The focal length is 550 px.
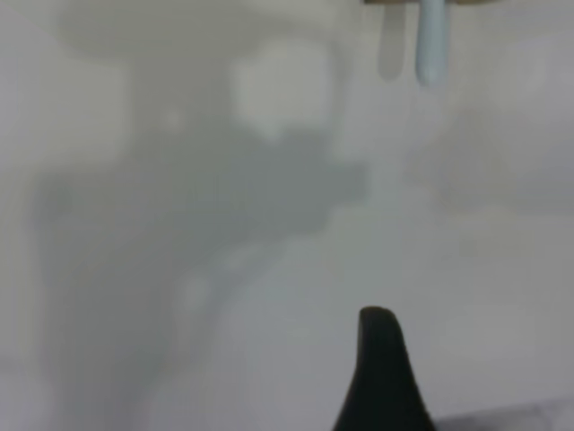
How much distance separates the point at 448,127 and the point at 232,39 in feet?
0.418

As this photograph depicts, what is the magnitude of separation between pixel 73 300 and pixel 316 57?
0.600 feet

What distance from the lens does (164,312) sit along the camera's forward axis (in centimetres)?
30.8

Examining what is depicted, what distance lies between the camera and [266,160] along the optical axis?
0.296 m

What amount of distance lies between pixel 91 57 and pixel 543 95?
24.4 centimetres

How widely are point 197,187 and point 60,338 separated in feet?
0.367

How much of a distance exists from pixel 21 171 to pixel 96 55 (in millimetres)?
69

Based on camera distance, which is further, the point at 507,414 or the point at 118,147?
the point at 507,414

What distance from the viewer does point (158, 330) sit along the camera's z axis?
0.310m

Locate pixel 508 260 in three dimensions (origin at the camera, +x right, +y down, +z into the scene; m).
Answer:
(0.131, 0.024, 0.336)

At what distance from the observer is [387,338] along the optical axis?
109 mm

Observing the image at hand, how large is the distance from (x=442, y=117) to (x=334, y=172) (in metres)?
0.068

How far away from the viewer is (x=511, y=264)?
337mm

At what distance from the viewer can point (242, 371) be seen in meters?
0.325

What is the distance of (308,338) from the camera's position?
0.327 metres

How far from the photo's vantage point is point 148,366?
31.4 cm

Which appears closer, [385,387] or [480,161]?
[385,387]

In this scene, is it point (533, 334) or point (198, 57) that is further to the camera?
point (533, 334)

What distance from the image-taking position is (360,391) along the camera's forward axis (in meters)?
0.091

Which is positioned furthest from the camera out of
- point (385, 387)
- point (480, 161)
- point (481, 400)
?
point (481, 400)

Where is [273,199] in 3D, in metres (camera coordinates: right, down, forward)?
(-0.011, -0.012, 0.302)

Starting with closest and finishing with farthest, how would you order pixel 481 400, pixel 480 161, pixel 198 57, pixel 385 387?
pixel 385 387
pixel 198 57
pixel 480 161
pixel 481 400

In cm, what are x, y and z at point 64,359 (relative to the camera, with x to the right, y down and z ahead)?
(-12.6, 7.6, 30.5)
